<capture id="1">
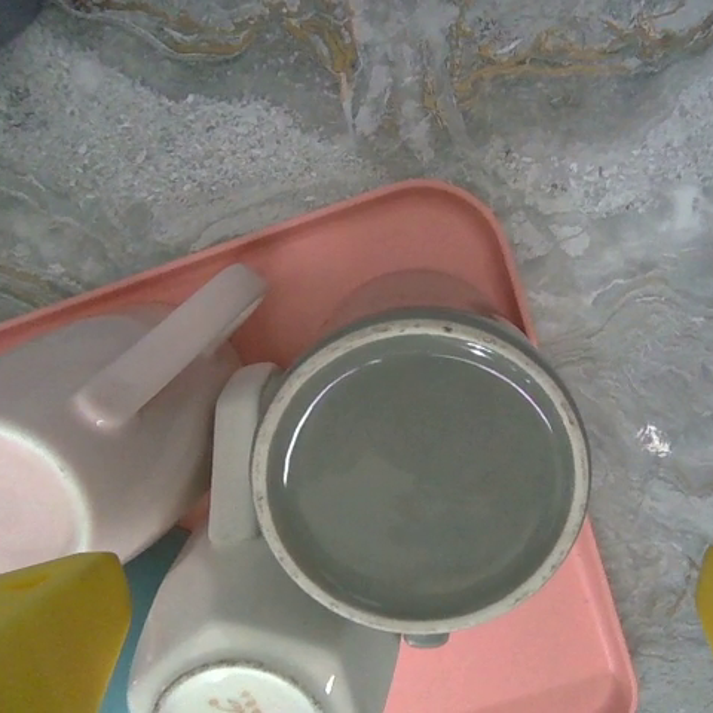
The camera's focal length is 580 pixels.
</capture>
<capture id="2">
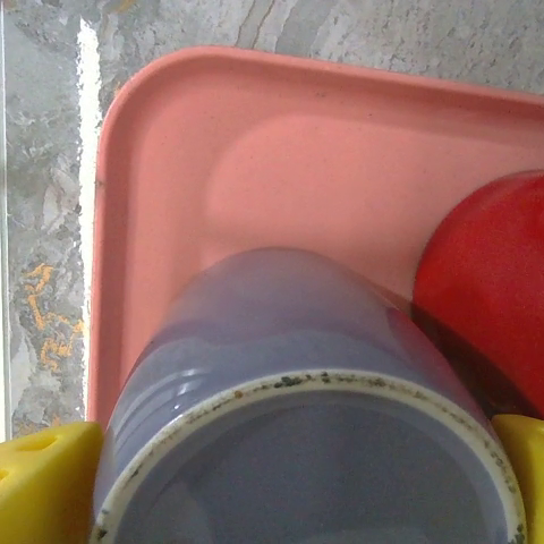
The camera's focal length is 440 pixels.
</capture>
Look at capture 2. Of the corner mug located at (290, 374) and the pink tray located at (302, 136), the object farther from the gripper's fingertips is the pink tray.
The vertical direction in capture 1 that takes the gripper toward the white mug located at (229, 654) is down.
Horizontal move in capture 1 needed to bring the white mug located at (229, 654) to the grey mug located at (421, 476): right.
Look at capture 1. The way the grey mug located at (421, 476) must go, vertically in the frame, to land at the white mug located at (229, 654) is down.
